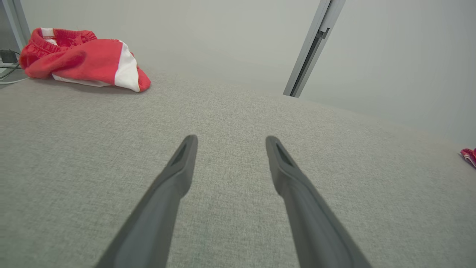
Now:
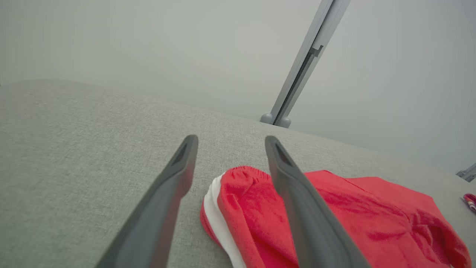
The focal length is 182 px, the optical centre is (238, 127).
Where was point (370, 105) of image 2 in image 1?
[378, 84]
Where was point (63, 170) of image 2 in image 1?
[134, 104]
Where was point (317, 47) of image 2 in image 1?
[324, 30]
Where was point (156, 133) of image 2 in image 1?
[192, 90]
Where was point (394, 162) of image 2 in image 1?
[394, 124]
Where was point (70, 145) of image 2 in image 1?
[135, 93]
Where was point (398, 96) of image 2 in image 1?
[405, 74]
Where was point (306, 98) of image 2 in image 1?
[316, 78]
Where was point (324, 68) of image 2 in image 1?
[331, 49]
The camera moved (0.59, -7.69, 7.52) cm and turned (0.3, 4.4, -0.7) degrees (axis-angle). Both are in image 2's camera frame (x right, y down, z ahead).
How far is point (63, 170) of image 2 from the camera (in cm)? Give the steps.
Same point in image 1: (134, 104)
Lens distortion: too large to triangulate
Depth: about 17.4 cm
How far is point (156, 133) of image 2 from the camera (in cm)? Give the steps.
Same point in image 1: (192, 90)
Lens distortion: small
Without the rotation = (192, 90) rotated by (-0.3, -4.4, 0.7) degrees = (177, 90)
Shift in y = 90 - 133 = -43 px
Pixels from centre = 90 - 127 = -37 px
Depth = (focal length * move down - pixels from centre * move ahead) / shift = (182 * (-7.69) - (-37) * 7.52) / (-43) = (-1399.58 - (-278.24)) / (-43) = -1121.34 / (-43) = 26.1 cm
